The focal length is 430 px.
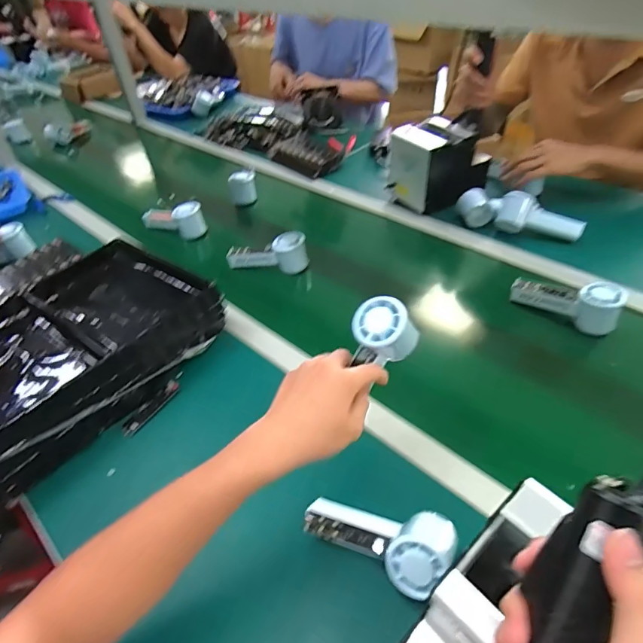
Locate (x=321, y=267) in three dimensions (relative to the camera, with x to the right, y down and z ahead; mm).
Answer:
(-2, -230, 1849)

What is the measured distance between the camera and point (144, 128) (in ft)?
4.906

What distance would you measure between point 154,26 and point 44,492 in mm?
1891

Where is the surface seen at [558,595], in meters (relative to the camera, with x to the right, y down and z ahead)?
(0.130, 0.150, 0.237)

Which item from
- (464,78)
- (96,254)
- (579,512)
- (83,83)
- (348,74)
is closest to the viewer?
(579,512)

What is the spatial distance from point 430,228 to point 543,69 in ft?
1.680

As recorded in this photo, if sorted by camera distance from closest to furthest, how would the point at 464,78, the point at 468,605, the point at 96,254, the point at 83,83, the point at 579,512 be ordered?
the point at 579,512 < the point at 468,605 < the point at 96,254 < the point at 464,78 < the point at 83,83

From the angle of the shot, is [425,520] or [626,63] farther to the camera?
[626,63]

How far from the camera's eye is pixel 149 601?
34.9cm

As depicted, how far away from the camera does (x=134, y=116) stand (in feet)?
4.783

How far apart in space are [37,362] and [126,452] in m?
0.205

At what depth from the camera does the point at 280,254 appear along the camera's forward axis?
808mm

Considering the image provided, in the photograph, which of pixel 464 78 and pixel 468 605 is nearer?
pixel 468 605

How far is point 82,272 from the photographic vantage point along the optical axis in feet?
2.501

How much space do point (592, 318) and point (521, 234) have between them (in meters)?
0.269

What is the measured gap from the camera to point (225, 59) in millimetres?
1899

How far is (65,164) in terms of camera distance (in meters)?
1.457

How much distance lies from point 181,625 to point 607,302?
67.1 centimetres

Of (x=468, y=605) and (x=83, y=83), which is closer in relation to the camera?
(x=468, y=605)

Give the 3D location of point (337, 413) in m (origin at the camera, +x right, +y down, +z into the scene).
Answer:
(0.015, 0.084, 0.395)

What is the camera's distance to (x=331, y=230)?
1.761 m

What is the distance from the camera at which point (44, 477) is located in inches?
21.59

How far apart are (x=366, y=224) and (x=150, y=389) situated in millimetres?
1313
